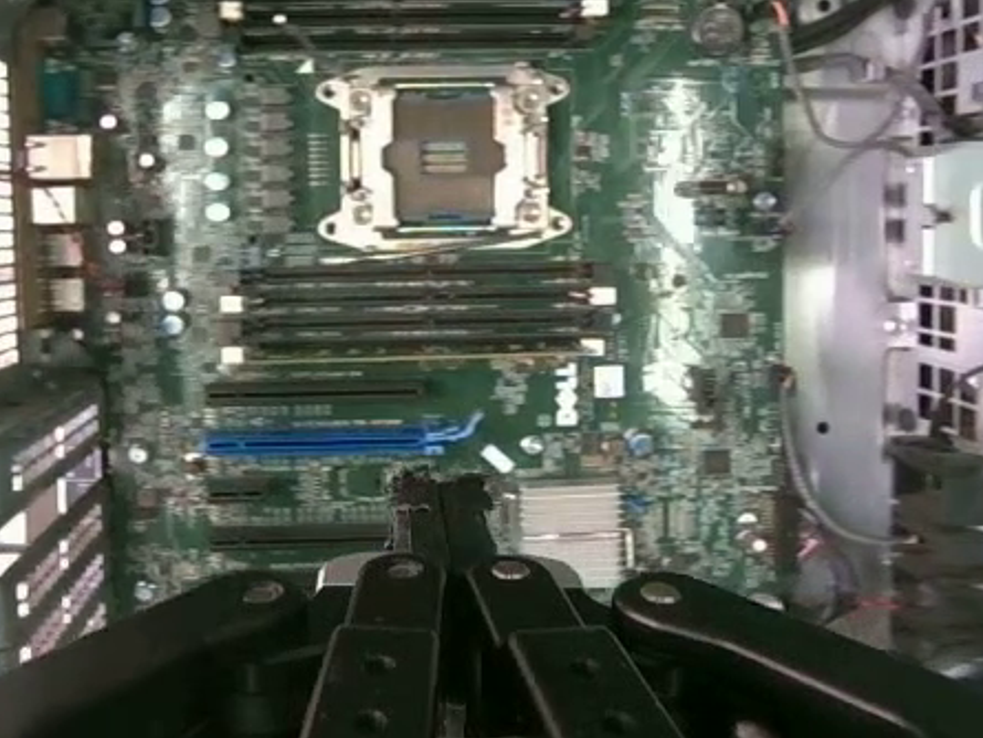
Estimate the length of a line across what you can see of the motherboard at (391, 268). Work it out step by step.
Physical size ≈ 30.2 cm
Edges: (43, 277), (781, 260)
Size in pixels = sqrt((781 - 43)^2 + (277 - 260)^2) = 738 px
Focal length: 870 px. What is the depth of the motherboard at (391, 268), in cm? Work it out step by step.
Distance from the camera = focal length * physical size / size in pixels = 870 * 30.2 / 738 = 35.6 cm
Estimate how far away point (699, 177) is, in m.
0.36
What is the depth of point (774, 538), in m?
0.37
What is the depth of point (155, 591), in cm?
36.5
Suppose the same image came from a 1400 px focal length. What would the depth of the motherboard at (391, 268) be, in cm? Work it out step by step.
Distance from the camera = focal length * physical size / size in pixels = 1400 * 30.2 / 738 = 57.3 cm
